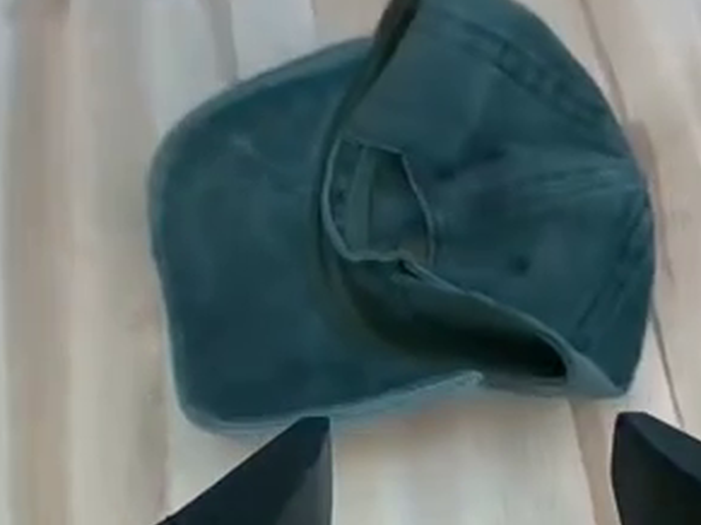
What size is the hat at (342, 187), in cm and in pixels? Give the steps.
Real size ≈ 21.9 cm
Edges: (152, 205), (634, 161)
Size in pixels = sqrt((634 - 152)^2 + (205 - 161)^2) = 484 px
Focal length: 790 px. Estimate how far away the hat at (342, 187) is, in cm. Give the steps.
Depth = focal length * real size / size in pixels = 790 * 21.9 / 484 = 35.7 cm
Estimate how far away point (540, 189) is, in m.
0.349
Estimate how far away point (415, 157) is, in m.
0.359
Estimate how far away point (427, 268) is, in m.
0.359
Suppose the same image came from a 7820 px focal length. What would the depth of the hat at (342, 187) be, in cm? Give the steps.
Depth = focal length * real size / size in pixels = 7820 * 21.9 / 484 = 353.8 cm
